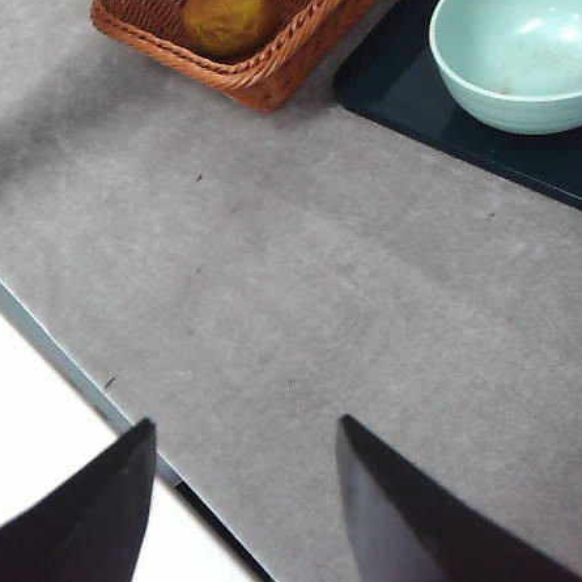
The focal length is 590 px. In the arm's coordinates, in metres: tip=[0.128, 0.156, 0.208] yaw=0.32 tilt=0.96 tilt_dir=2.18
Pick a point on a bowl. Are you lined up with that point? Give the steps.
Bowl: at (540, 50)
Spot straight below the gripper: (394, 554)
Error right in the image ≈ 0.125 m
Error up in the image ≈ 0.282 m
Image right, in the arm's axes = (cos(yaw), sin(yaw)) = (cos(0.32), sin(0.32)) = (0.949, 0.315)
Image up, in the arm's axes = (-sin(yaw), cos(yaw)) = (-0.315, 0.949)
Move = error right × image right + error up × image up = 0.125 × (0.949, 0.315) + 0.282 × (-0.315, 0.949) = (0.030, 0.307) m
Target = tip + move = (0.128, 0.156) + (0.030, 0.307) = (0.158, 0.463) m
Length of the move = √(0.030² + 0.307²) = 0.308 m
Lined up (within 0.02 m)? 0.308 ≥ 0.02, so no
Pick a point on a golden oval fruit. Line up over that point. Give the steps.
Golden oval fruit: at (230, 15)
Spot straight below the gripper: (394, 554)
Error right in the image ≈ -0.066 m
Error up in the image ≈ 0.352 m
Image right, in the arm's axes = (cos(yaw), sin(yaw)) = (cos(0.32), sin(0.32)) = (0.949, 0.315)
Image up, in the arm's axes = (-sin(yaw), cos(yaw)) = (-0.315, 0.949)
Move = error right × image right + error up × image up = -0.066 × (0.949, 0.315) + 0.352 × (-0.315, 0.949) = (-0.174, 0.313) m
Target = tip + move = (0.128, 0.156) + (-0.174, 0.313) = (-0.046, 0.469) m
Length of the move = √((-0.174)² + 0.313²) = 0.358 m
Lined up already (within 0.02 m)? 0.358 ≥ 0.02, so no
